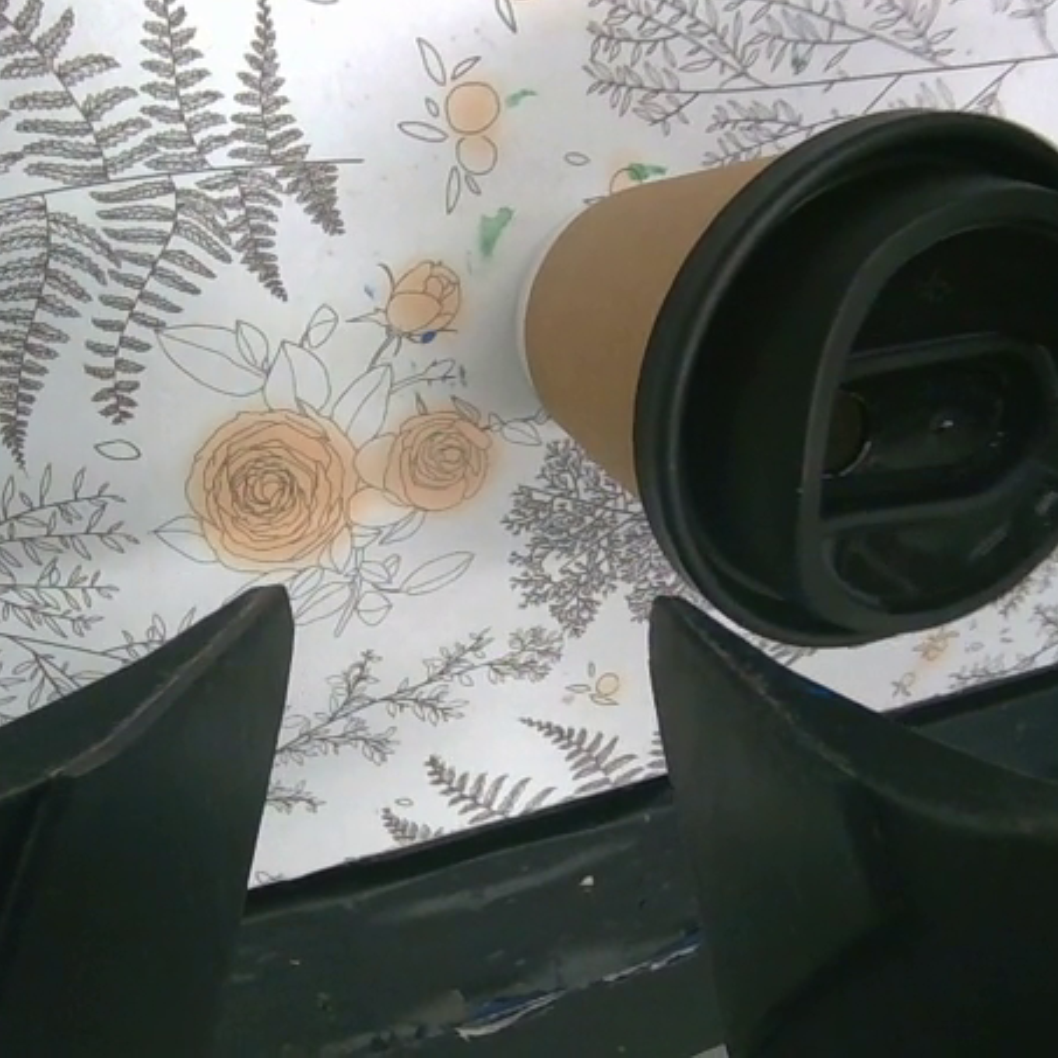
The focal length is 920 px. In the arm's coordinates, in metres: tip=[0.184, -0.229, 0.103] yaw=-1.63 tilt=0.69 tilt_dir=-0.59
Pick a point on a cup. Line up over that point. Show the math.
Cup: pixel (816, 346)
Spot straight below the gripper: (338, 487)
Gap right in the picture ≈ 0.036 m
Gap up in the picture ≈ 0.045 m
Picture right, in the arm's axes = (cos(yaw), sin(yaw)) = (cos(-1.63), sin(-1.63)) = (-0.059, -0.998)
Picture up, in the arm's axes = (-sin(yaw), cos(yaw)) = (0.998, -0.059)
Move = gap right × picture right + gap up × picture up = 0.036 × (-0.059, -0.998) + 0.045 × (0.998, -0.059) = (0.043, -0.039) m
Goal = tip + move = (0.184, -0.229) + (0.043, -0.039) = (0.227, -0.268) m
Length of the move = √(0.043² + (-0.039)²) = 0.058 m
Lined up before the move (within 0.02 m)? 0.058 ≥ 0.02, so no
